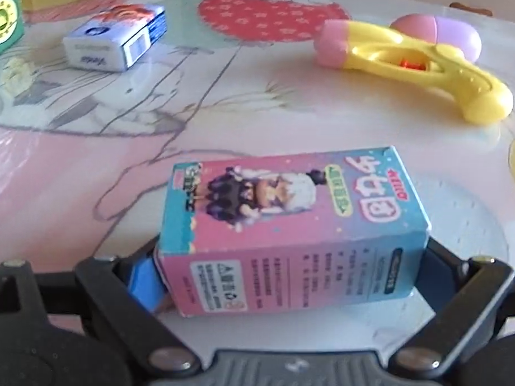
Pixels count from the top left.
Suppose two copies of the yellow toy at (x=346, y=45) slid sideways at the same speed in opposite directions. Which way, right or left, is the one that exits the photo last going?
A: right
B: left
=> B
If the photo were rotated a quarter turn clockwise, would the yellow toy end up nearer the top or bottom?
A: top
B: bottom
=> B
